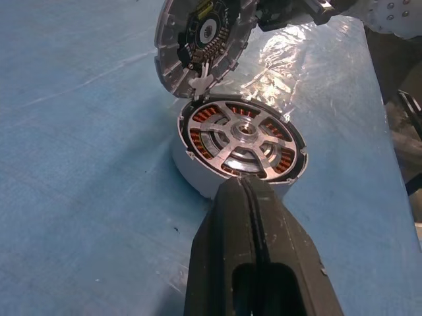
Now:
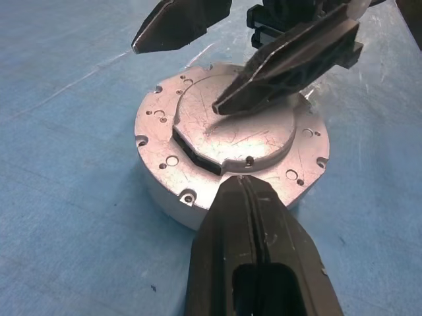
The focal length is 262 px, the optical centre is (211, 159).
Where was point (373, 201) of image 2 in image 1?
[329, 193]
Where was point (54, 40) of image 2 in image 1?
[84, 33]
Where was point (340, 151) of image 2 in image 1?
[310, 156]
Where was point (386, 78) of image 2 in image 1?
[351, 106]
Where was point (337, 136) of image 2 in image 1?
[309, 145]
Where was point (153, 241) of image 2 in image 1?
[175, 199]
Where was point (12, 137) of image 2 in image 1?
[59, 111]
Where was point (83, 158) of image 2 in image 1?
[118, 135]
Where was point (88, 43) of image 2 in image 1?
[113, 41]
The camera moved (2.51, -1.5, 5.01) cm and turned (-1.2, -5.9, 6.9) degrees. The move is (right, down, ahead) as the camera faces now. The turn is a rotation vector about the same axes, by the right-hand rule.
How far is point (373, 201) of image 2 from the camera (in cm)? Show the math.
In image 1: (329, 193)
Lens distortion: small
Without the rotation = (329, 193) rotated by (1.2, 5.9, -6.9) degrees = (366, 172)
Disparity in y = 172 - 201 = -29 px
Pixels from centre = 172 - 159 = 13 px
Depth = (focal length * move down - pixels from centre * move ahead) / disparity = (262 * (-1.5) - 13 * 5.01) / (-29) = (-393 - 65.13) / (-29) = -458.13 / (-29) = 15.8 cm
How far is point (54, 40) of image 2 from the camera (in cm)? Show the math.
In image 1: (84, 33)
Lens distortion: small
Without the rotation = (84, 33) rotated by (1.2, 5.9, -6.9) degrees = (101, 46)
Disparity in x = 101 - 54 = 47 px
Pixels from centre = 101 - 211 = -110 px
Depth = (focal length * move right - pixels from centre * move ahead) / disparity = (262 * 2.51 - (-110) * 5.01) / 47 = (657.62 - (-551.1)) / 47 = 1208.72 / 47 = 25.7 cm
